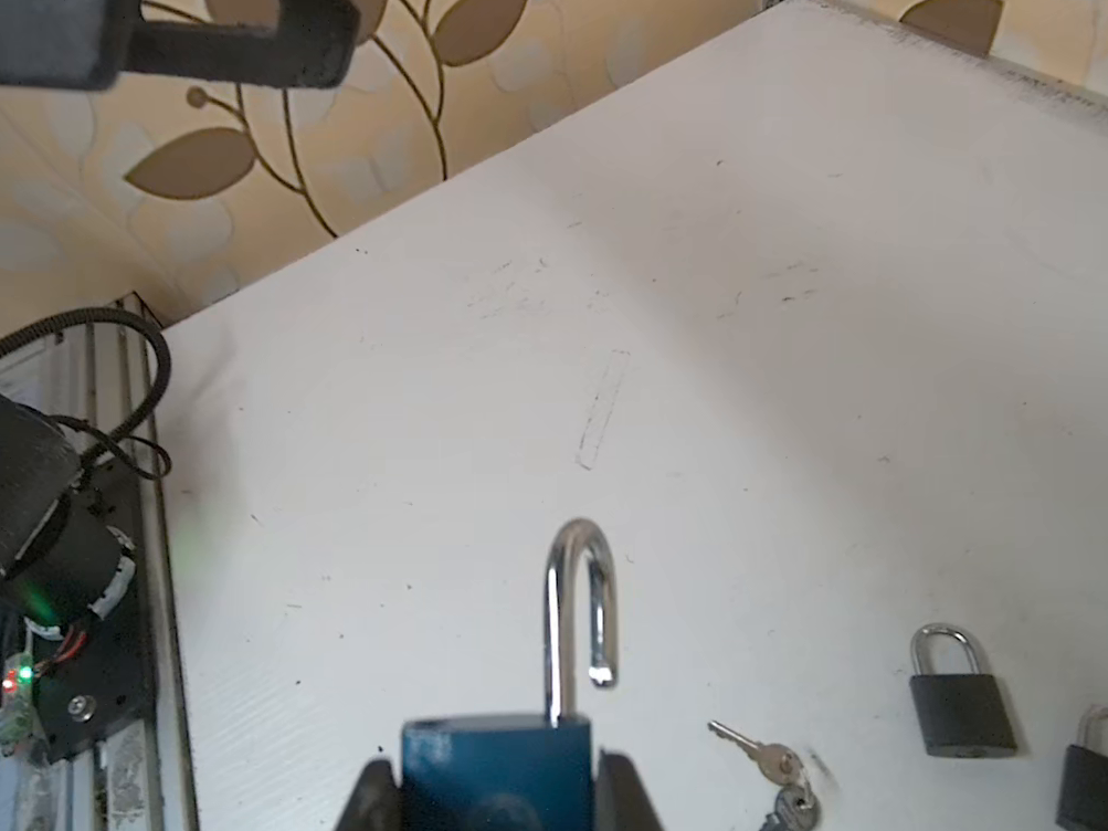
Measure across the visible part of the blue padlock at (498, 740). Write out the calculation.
True size ≈ 2.3 cm
Opposite edges: (402, 732), (591, 748)
Size in the image = √((591 - 402)² + (748 - 732)²) = 190 px
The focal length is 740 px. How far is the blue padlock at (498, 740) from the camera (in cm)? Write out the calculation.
Depth = focal length × true size / size in the image = 740 × 2.3 / 190 = 9.0 cm
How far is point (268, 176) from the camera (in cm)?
69.9
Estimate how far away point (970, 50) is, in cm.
63.4
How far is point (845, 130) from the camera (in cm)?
58.7
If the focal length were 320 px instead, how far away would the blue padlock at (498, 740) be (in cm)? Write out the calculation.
Depth = focal length × true size / size in the image = 320 × 2.3 / 190 = 3.9 cm
